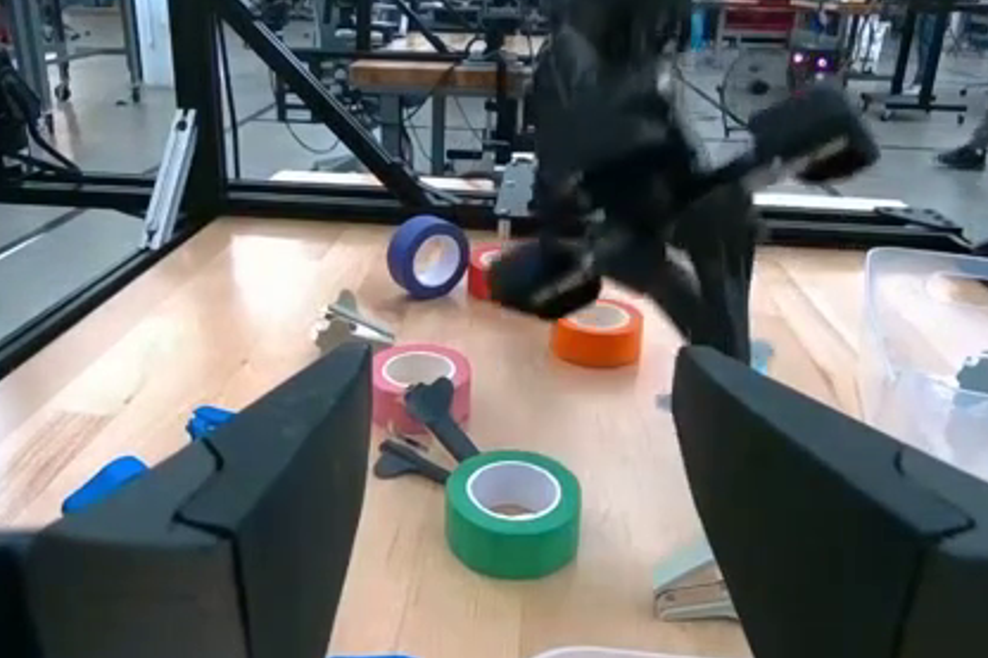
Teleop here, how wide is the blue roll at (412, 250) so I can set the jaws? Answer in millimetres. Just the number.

61

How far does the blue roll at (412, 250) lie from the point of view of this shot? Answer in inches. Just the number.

23.2

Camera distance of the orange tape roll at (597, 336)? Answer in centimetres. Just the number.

49.7

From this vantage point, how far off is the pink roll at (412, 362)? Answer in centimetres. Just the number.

46.1

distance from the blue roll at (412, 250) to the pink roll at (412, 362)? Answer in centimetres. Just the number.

14.4

